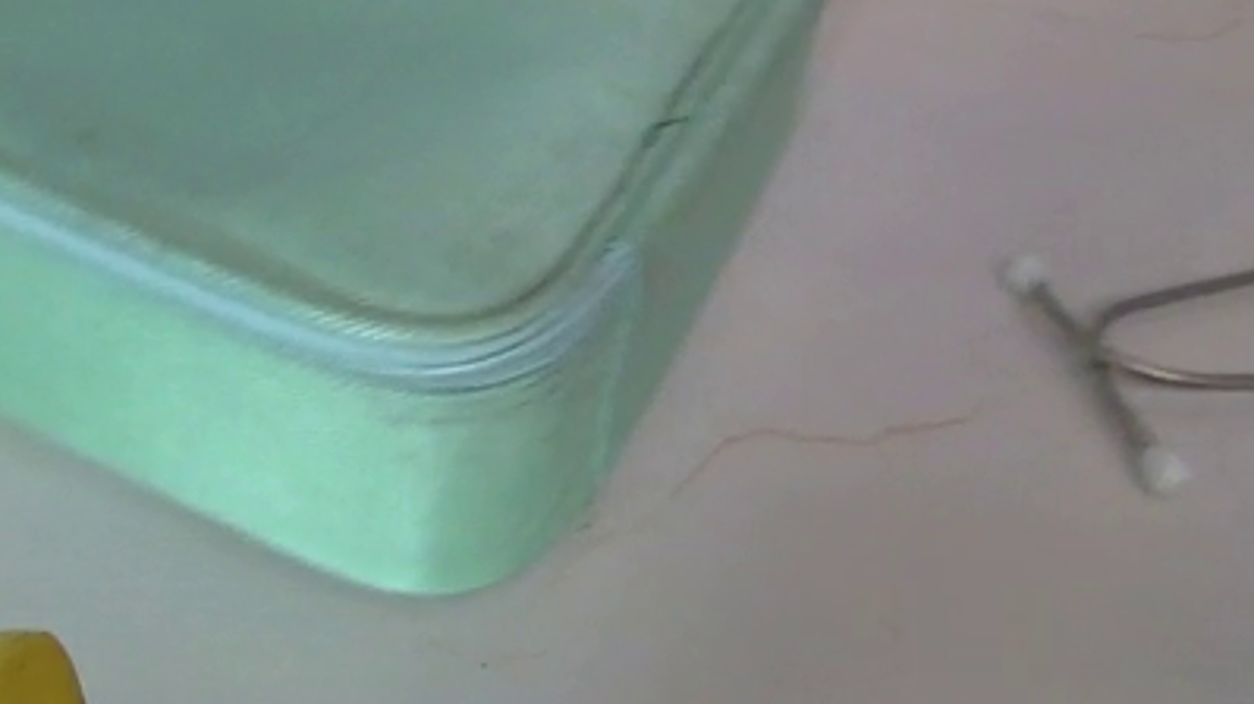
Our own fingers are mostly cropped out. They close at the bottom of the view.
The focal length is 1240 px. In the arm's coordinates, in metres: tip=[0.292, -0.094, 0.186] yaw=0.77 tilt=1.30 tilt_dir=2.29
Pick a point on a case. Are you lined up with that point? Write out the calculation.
Case: pixel (240, 77)
Spot straight below the gripper: below the image
Gap right in the image ≈ -0.078 m
Gap up in the image ≈ 0.171 m
Image right, in the arm's axes = (cos(yaw), sin(yaw)) = (cos(0.77), sin(0.77)) = (0.718, 0.696)
Image up, in the arm's axes = (-sin(yaw), cos(yaw)) = (-0.696, 0.718)
Move = gap right * image right + gap up * image up = -0.078 * (0.718, 0.696) + 0.171 * (-0.696, 0.718) = (-0.175, 0.068) m
Goal = tip + move = (0.292, -0.094) + (-0.175, 0.068) = (0.117, -0.026) m
Length of the move = sqrt((-0.175)^2 + 0.068^2) = 0.188 m
Lined up (within 0.02 m)? 0.188 >= 0.02, so no
